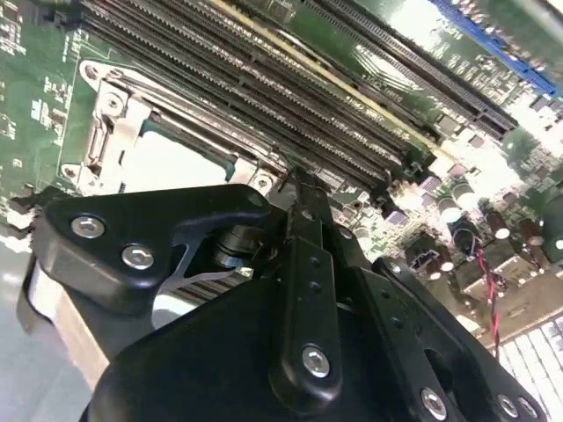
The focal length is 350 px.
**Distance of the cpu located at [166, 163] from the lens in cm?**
15.2 centimeters

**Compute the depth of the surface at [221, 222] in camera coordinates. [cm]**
9.8 centimeters

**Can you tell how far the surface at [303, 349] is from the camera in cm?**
6.4 centimeters

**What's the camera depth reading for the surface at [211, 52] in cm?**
12.7 centimeters

